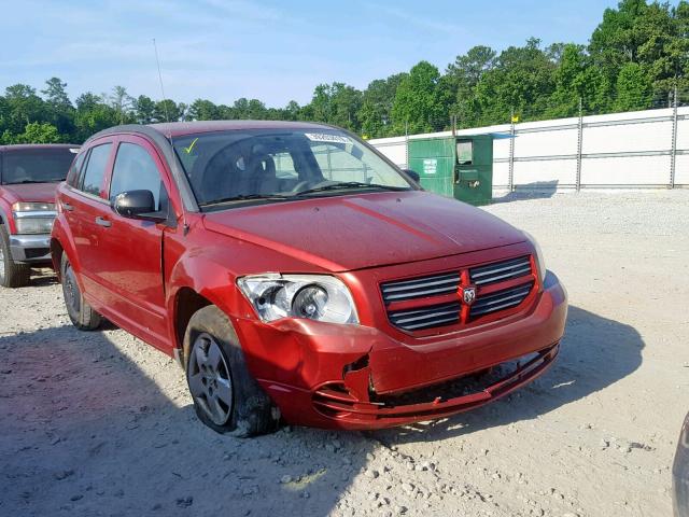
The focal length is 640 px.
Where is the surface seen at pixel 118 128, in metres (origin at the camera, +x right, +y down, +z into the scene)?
(-1.82, -1.05, 5.16)

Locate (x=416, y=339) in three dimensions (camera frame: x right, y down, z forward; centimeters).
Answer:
(35, 39, 309)

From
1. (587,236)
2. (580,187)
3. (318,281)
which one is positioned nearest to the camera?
(318,281)

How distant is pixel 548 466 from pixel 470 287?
0.95m

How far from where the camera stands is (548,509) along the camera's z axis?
278cm

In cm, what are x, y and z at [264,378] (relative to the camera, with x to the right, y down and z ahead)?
(-40, 60, 321)

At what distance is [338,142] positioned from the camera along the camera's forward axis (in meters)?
4.88

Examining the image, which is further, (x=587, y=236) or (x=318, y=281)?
(x=587, y=236)

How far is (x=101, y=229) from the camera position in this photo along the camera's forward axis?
193 inches

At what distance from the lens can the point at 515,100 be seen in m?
60.5

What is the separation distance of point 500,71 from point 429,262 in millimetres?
65649

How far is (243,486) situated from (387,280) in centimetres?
120

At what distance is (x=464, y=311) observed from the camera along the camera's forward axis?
3248 millimetres

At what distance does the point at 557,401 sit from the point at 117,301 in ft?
10.4

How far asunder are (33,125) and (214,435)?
7889 centimetres

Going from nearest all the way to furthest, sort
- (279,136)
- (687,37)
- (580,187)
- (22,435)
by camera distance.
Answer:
1. (22,435)
2. (279,136)
3. (580,187)
4. (687,37)

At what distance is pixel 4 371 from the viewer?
5.04 m

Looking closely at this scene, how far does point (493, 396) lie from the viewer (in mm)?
3391

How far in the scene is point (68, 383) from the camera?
469 cm

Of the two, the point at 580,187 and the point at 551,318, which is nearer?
the point at 551,318

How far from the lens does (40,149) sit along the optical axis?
30.5 ft

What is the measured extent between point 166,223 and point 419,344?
1850mm
